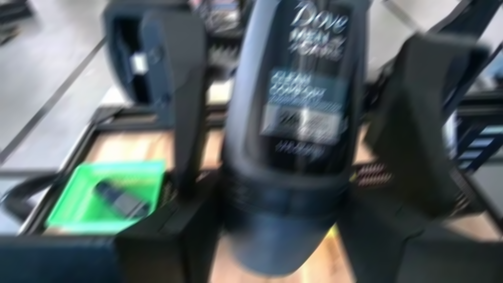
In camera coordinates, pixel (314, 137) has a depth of 8.1 cm.
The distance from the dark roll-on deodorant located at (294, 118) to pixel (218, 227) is 5.0 cm.
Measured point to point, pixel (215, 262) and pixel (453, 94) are 35.7 cm apart.
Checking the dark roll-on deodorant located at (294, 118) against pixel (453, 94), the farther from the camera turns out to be pixel (453, 94).
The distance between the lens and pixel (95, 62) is 273.0 cm.
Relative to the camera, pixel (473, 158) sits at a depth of 66.2 cm.
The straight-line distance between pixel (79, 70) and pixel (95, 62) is 18.8 cm.
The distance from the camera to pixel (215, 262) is 37.7 cm.
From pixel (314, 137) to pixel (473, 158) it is 80.7 cm.
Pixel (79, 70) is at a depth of 262.9 cm.
